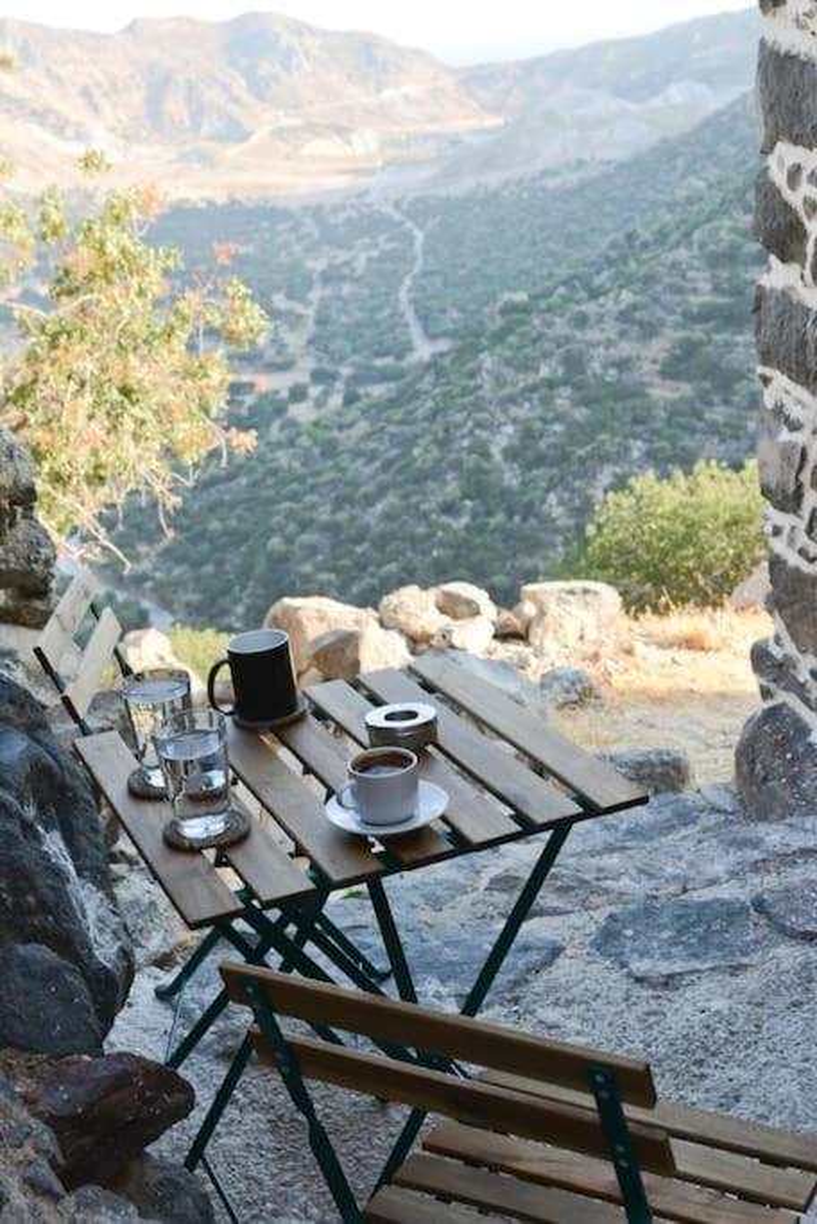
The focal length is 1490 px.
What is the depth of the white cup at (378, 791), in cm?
210.9
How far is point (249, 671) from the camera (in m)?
2.516
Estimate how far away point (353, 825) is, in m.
2.127
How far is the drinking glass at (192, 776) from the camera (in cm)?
217.0
